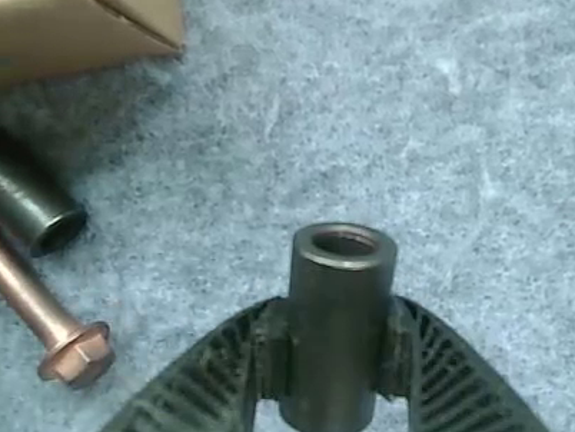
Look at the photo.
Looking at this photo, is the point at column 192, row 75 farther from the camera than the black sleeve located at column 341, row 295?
yes
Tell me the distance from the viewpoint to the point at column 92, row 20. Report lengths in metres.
about 0.147 m
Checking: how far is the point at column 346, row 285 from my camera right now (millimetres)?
about 102 mm
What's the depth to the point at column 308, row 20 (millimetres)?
about 175 mm
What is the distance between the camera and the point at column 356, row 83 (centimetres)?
about 17.2 cm
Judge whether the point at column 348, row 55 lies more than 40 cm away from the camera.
no
